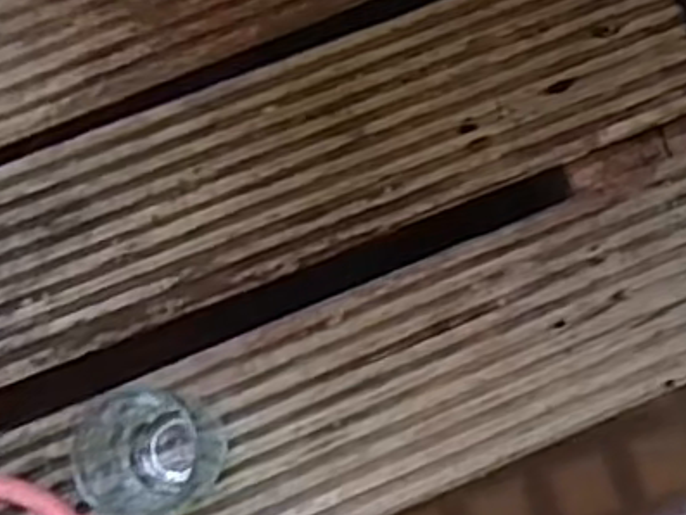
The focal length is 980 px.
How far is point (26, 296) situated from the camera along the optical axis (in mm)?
689

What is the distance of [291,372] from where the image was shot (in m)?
0.662

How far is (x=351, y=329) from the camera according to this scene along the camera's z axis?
0.661 metres

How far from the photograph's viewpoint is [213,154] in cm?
68.5

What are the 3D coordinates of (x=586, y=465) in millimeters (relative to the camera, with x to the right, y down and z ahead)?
(284, 242, 1140)

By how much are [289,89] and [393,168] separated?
0.305ft

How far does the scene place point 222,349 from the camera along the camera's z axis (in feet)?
2.211

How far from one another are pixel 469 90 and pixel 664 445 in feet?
2.110

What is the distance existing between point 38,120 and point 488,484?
0.668 m

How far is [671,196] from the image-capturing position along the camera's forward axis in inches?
25.38

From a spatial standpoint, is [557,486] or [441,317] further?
[557,486]

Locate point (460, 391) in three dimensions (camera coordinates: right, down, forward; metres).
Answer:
(0.078, 0.088, 0.651)

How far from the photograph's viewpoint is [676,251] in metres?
0.646

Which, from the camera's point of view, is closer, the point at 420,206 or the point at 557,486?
the point at 420,206

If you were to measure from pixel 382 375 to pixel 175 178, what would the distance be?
0.193 m

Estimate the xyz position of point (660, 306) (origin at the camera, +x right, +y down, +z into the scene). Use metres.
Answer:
(0.212, 0.034, 0.639)

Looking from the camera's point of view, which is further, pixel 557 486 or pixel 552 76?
pixel 557 486

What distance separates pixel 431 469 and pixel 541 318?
0.120 m

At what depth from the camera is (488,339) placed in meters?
0.653

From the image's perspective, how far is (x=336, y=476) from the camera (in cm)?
65.6
